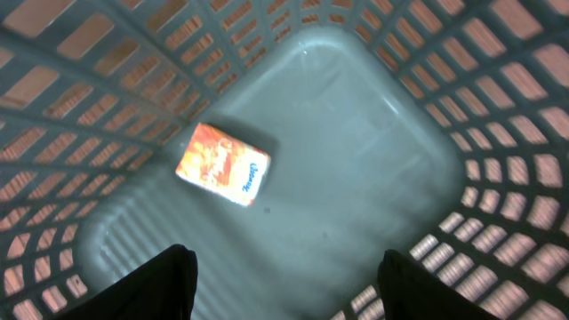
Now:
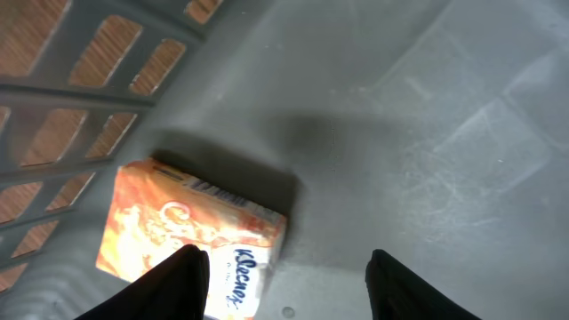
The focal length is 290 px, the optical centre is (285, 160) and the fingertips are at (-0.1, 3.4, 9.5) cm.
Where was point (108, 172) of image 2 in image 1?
[187, 129]
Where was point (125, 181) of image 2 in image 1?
[202, 129]
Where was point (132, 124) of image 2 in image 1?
[206, 106]
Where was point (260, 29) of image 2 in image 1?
[267, 75]
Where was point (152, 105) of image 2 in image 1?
[216, 100]
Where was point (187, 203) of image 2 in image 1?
[230, 139]
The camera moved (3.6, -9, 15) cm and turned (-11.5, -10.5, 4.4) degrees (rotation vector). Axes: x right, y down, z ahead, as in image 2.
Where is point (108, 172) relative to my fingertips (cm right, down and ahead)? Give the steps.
Match in image 1: (187, 129)
Lens distortion: small
Without the rotation = (187, 129) rotated by (11.5, 10.5, -4.4) degrees = (237, 76)
Parallax in x = 237 − 108 = 129 px
Pixels from centre = 237 − 285 = -48 px
Depth = (focal length × move right − pixels from centre × move ahead) ÷ parallax = (290 × 3.6 − (-48) × 15) ÷ 129 = (1044 − (-720)) ÷ 129 = 1764 ÷ 129 = 13.7 cm
Right of the camera = (x − centre x) × depth ÷ focal length = (108 − 285) × 13.7 ÷ 290 = -8.4 cm
Down from the camera = (y − centre y) × depth ÷ focal length = (172 − 160) × 13.7 ÷ 290 = 0.6 cm
Offset = (right, down, depth) − fingertips = (-8.4, 0.6, 13.7) − (-0.1, 3.4, 9.5) = (-8.3, -2.8, 4.2) cm
If I closed now, would that point be between the fingertips? no
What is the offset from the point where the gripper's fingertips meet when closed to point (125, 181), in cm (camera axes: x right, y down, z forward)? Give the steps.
Match in image 1: (202, 129)
Lens distortion: small
Without the rotation = (202, 129) rotated by (11.5, 10.5, -4.4) degrees = (251, 75)
Parallax in x = 251 − 125 = 126 px
Pixels from centre = 251 − 285 = -34 px
Depth = (focal length × move right − pixels from centre × move ahead) ÷ parallax = (290 × 3.6 − (-34) × 15) ÷ 126 = (1044 − (-510)) ÷ 126 = 1554 ÷ 126 = 12.3 cm
Right of the camera = (x − centre x) × depth ÷ focal length = (125 − 285) × 12.3 ÷ 290 = -6.8 cm
Down from the camera = (y − centre y) × depth ÷ focal length = (181 − 160) × 12.3 ÷ 290 = 0.9 cm
Offset = (right, down, depth) − fingertips = (-6.8, 0.9, 12.3) − (-0.1, 3.4, 9.5) = (-6.7, -2.5, 2.8) cm
If I closed now, would that point be between the fingertips? no
